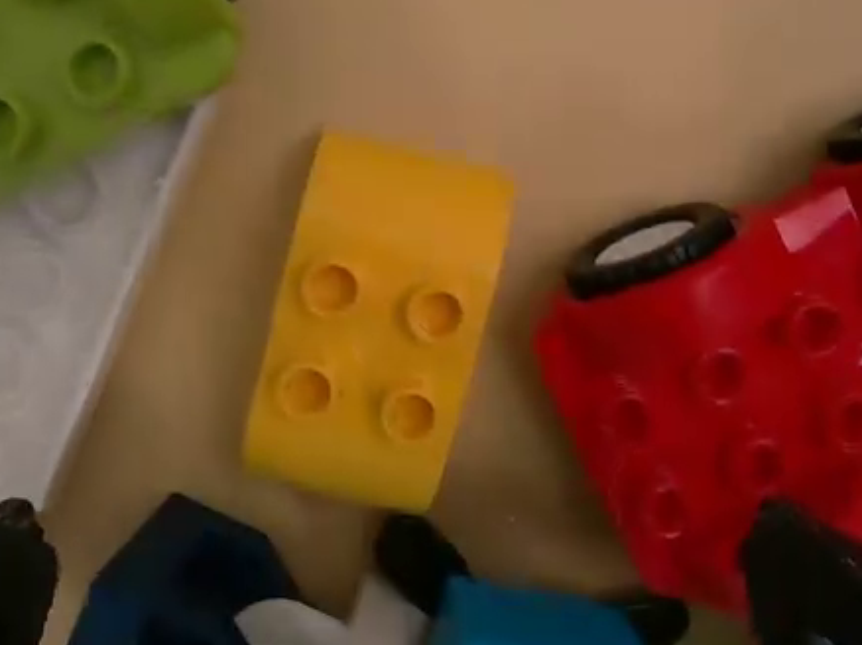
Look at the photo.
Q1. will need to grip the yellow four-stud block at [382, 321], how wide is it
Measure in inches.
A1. Maybe 1.3 in.

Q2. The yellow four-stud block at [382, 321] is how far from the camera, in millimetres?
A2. The depth is 118 mm.

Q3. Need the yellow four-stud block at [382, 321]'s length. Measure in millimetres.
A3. I make the yellow four-stud block at [382, 321] about 58 mm.

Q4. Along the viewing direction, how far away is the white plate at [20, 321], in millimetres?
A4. Somewhere near 127 mm.

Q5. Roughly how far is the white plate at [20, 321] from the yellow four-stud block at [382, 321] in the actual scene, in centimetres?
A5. Just about 6.1 cm.

